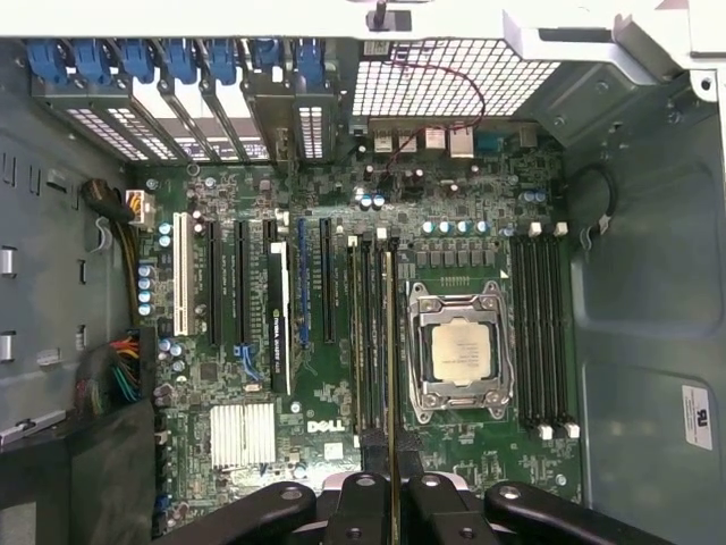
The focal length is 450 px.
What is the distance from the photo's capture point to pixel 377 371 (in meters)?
0.328

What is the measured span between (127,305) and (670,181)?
1.153 ft

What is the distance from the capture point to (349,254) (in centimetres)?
33.1

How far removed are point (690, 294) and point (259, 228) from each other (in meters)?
0.270

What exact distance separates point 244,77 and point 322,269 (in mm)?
140

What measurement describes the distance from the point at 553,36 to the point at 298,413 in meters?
0.277

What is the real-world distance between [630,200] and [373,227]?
170 millimetres

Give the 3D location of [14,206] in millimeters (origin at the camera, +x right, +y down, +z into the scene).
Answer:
(-161, -33, 205)

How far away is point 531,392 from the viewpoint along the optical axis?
335 mm

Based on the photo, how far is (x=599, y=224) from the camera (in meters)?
0.310

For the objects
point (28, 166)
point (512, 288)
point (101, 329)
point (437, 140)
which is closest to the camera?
point (28, 166)

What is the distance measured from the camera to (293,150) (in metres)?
0.279

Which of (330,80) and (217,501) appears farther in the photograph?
(217,501)

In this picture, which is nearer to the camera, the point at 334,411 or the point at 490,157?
the point at 334,411

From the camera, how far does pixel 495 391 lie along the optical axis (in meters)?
0.330

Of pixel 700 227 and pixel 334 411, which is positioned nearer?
pixel 700 227

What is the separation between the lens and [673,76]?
0.209 m

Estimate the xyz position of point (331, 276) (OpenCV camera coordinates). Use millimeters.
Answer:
(-23, -1, 329)

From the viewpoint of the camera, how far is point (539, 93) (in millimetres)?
278

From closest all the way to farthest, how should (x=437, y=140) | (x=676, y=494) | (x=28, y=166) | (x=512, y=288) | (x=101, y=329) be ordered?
(x=28, y=166)
(x=676, y=494)
(x=101, y=329)
(x=437, y=140)
(x=512, y=288)

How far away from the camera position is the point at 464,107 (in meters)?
0.296

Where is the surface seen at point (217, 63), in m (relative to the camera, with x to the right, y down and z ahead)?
(-0.070, -0.103, 0.213)
